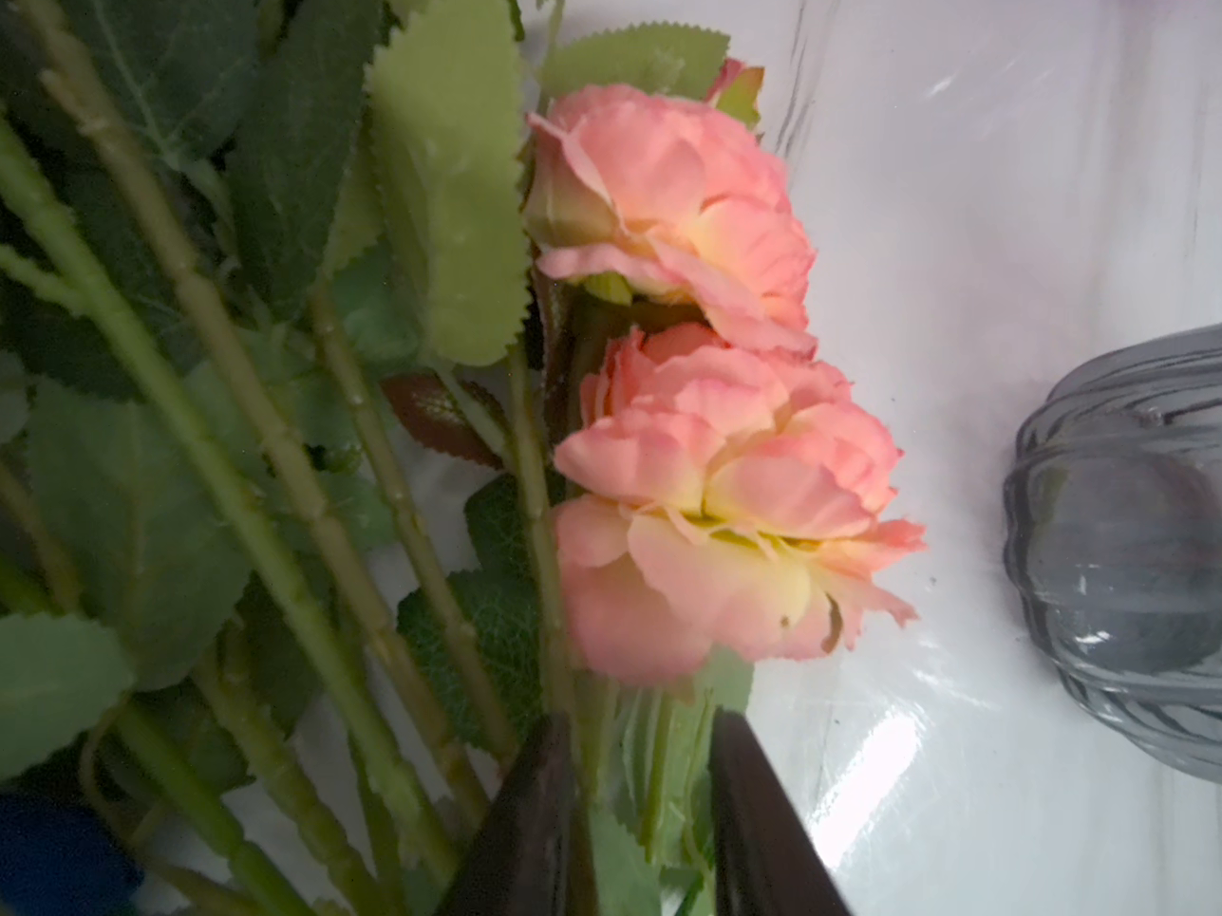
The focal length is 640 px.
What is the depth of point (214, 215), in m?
0.091
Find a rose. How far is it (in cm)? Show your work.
Location: (725, 539)
Endpoints: (555, 523), (895, 464)
Apparent size = √((895 - 555)² + (523 - 464)²) = 345 px
Actual size ≈ 5.5 cm
Depth = focal length · actual size / apparent size = 640 · 5.5 / 345 = 10.2 cm
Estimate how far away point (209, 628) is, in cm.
9.7
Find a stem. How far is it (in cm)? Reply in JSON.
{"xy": [327, 329], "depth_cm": 9.4}
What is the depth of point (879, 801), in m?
0.153
